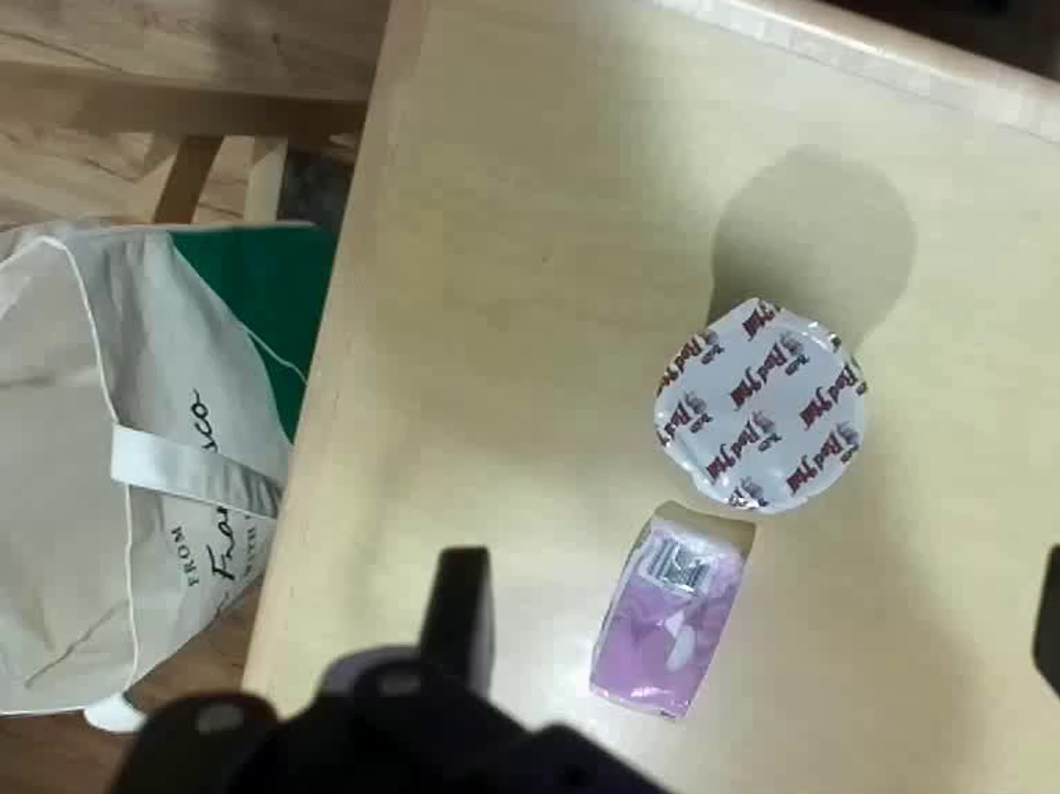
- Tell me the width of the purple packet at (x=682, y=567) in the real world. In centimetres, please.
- About 6.5 centimetres
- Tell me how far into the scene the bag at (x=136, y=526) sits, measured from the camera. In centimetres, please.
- About 61.8 centimetres
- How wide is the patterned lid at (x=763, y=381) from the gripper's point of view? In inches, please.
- About 3.7 inches
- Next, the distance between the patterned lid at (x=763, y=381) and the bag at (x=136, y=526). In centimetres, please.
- About 39.2 centimetres
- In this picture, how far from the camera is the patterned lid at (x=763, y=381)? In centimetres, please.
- About 46.7 centimetres
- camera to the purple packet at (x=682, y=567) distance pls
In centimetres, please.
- About 57.3 centimetres
